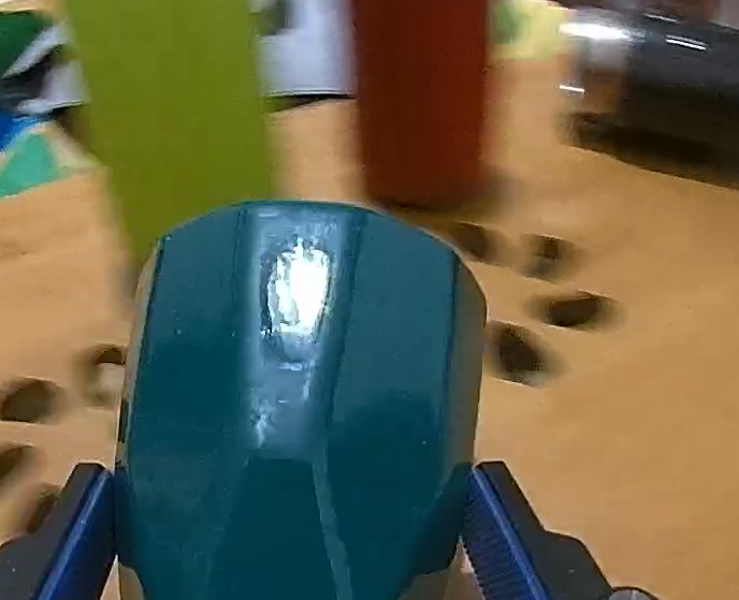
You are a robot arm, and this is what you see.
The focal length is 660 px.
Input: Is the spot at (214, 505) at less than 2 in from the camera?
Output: no
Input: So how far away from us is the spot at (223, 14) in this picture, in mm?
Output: 167 mm
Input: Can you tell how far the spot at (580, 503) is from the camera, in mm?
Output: 157 mm
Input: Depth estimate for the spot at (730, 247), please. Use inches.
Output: 9.2 in
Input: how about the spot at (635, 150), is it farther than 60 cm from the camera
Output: no
